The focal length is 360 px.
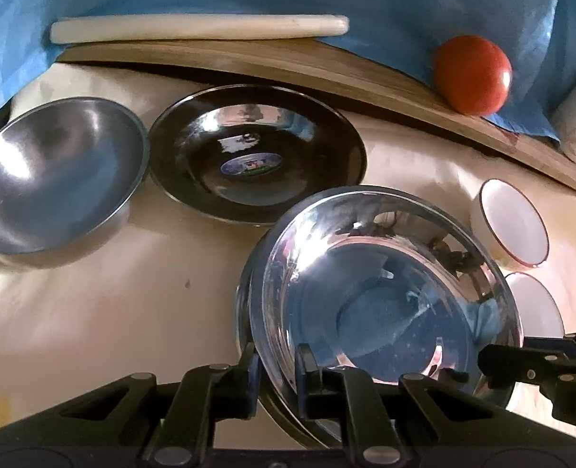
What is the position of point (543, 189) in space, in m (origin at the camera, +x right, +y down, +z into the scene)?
(0.314, -0.063, 0.357)

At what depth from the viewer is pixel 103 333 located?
0.210 meters

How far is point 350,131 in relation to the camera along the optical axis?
30.5 cm

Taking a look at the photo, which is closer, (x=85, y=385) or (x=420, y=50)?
(x=85, y=385)

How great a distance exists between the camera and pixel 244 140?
30.7cm

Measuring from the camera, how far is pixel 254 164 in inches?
11.66

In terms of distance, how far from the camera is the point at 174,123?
274mm

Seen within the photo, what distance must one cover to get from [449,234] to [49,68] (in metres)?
0.342

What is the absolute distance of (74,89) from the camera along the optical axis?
25.8cm

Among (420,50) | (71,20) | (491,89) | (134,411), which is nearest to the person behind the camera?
(134,411)

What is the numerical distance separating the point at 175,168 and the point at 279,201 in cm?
8.4

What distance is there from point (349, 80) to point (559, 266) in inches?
12.79

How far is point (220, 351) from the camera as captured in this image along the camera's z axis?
0.224 m

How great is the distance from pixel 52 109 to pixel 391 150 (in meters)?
0.303

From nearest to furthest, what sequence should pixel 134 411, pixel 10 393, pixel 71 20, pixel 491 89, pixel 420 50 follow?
1. pixel 134 411
2. pixel 10 393
3. pixel 71 20
4. pixel 491 89
5. pixel 420 50

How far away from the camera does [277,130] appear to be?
1.049ft

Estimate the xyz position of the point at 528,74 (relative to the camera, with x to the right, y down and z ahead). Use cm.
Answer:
(26.1, -18.1, 29.8)

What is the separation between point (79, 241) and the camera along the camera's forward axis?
7.17 inches

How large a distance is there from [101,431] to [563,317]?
433mm

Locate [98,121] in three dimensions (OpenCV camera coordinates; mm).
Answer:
(-137, -85, 227)

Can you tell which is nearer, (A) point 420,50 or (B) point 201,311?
(B) point 201,311

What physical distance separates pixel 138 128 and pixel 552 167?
16.24 inches

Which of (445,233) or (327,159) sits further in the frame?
(327,159)
